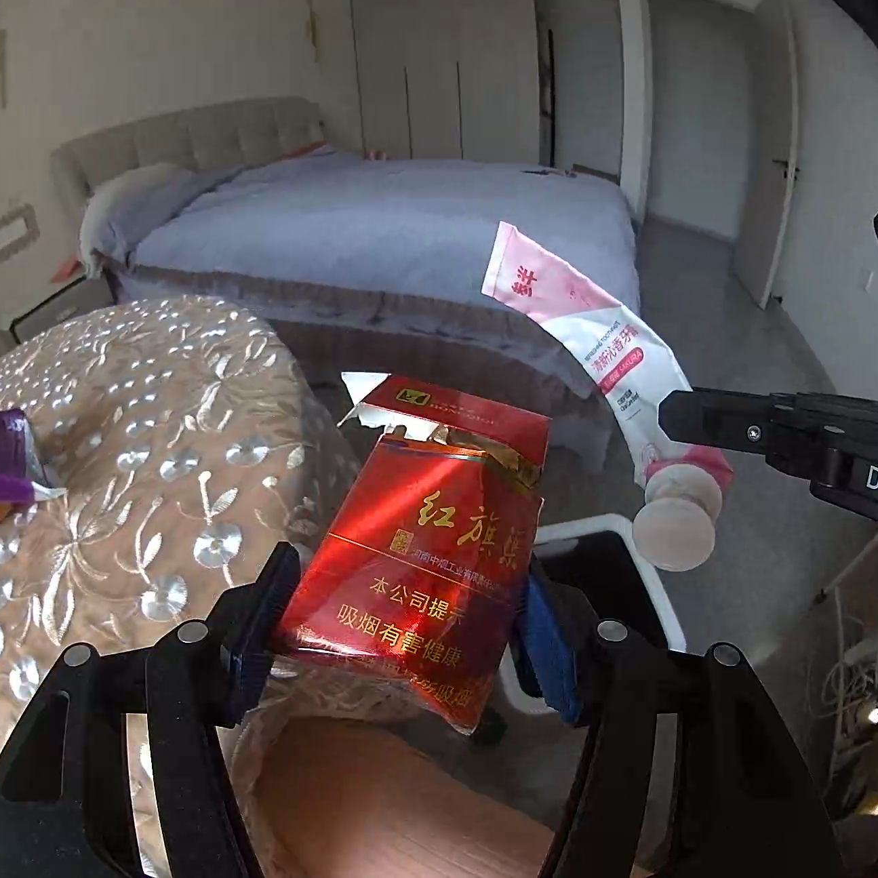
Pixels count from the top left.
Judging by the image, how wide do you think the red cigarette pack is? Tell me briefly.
0.047 metres wide.
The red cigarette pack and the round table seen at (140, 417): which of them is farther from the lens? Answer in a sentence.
The farther one is the round table.
